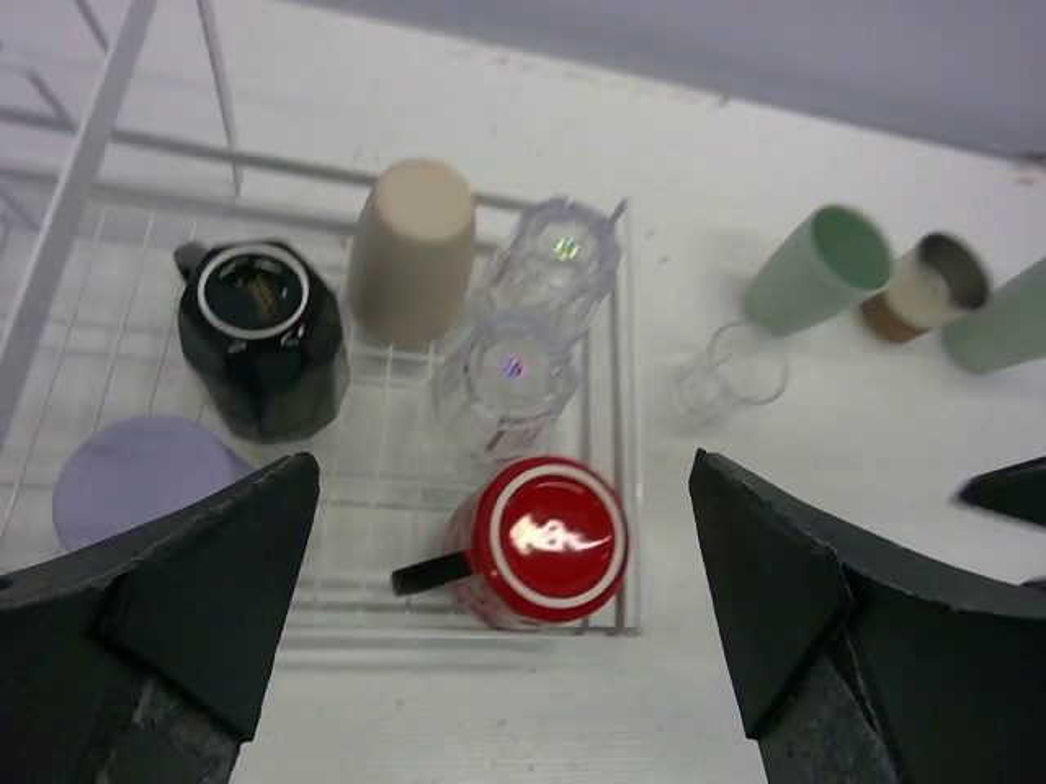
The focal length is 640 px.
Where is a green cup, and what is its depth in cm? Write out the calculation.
Pixel: (826, 278)
Edge pixels: (784, 244), (849, 308)
Size in the image = √((849 - 784)² + (308 - 244)²) = 91 px
Physical size ≈ 6.9 cm
Distance = focal length · physical size / size in the image = 640 · 6.9 / 91 = 48.5 cm
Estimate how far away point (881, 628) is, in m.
0.066
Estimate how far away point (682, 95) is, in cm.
62.9
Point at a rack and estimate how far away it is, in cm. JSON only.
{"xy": [92, 360], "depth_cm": 39.8}
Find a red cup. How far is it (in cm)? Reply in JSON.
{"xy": [535, 547], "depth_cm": 30.5}
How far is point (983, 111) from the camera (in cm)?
72.4
